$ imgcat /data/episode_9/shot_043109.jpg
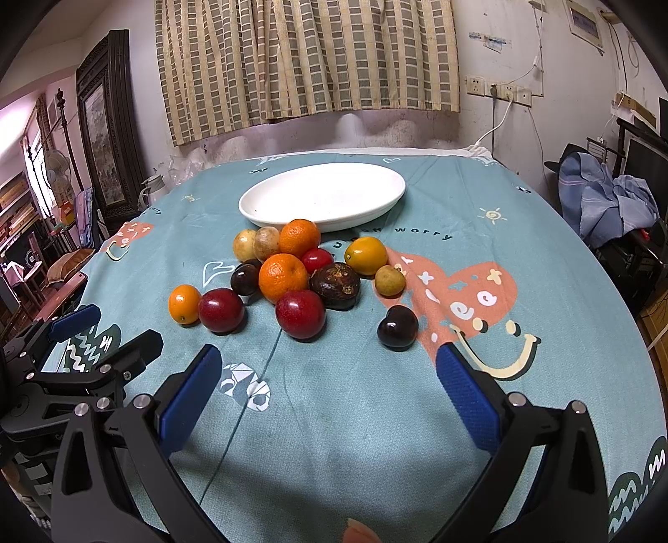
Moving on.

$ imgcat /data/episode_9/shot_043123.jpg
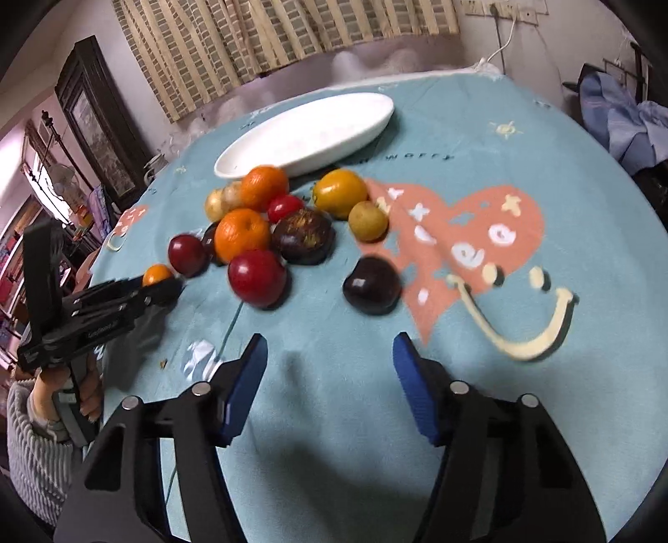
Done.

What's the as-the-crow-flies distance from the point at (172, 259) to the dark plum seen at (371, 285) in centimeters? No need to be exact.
19
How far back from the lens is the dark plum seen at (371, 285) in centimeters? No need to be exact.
13
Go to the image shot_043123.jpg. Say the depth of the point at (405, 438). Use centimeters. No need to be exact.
9
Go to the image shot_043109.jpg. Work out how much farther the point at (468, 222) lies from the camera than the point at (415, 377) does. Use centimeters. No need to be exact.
14
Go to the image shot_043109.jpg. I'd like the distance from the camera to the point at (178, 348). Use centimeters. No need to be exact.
20
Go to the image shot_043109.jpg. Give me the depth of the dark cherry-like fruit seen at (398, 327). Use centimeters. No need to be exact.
18
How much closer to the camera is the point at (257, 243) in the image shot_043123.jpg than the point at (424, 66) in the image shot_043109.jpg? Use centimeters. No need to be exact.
53
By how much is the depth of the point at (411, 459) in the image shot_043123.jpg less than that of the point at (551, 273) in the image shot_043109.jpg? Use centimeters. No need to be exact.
12
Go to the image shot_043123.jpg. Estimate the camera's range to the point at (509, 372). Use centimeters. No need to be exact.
9
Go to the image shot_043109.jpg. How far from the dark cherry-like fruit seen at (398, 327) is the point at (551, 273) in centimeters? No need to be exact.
19
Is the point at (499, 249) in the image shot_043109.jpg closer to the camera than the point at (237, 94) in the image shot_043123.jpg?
Yes
